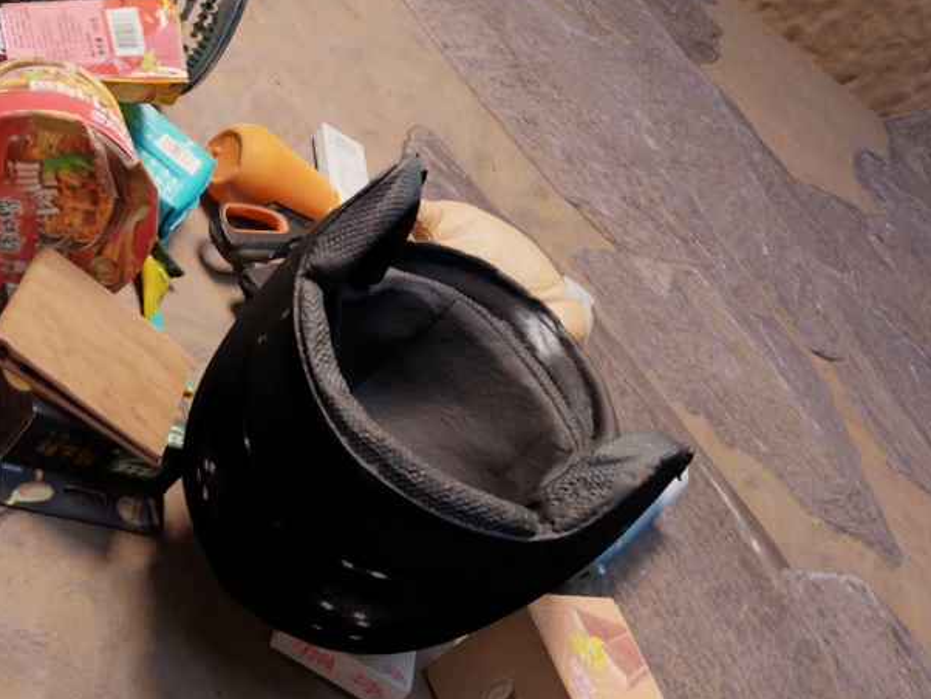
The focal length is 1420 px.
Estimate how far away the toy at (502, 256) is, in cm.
122.7
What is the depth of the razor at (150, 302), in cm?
92.1
